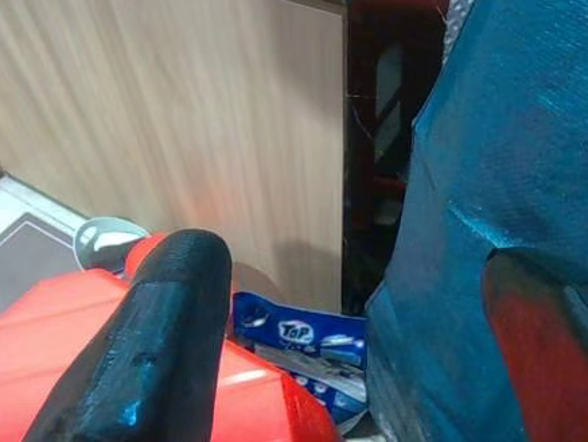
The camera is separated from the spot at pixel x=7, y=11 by 0.725m.
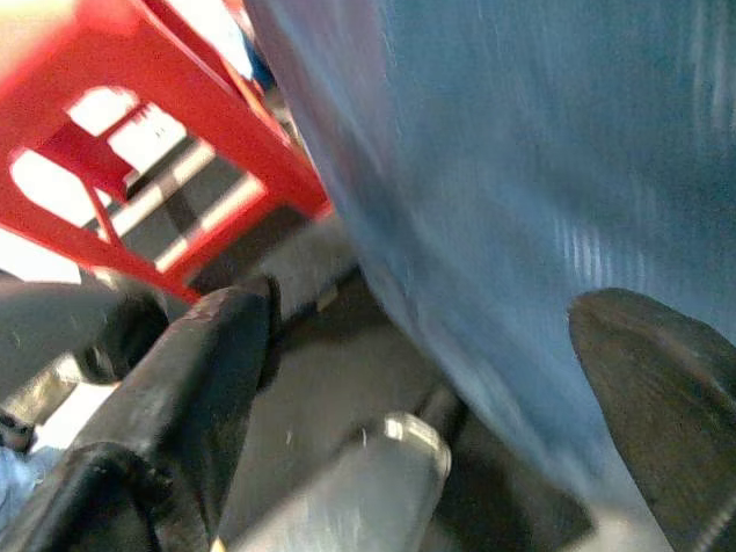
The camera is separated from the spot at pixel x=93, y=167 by 0.907m.
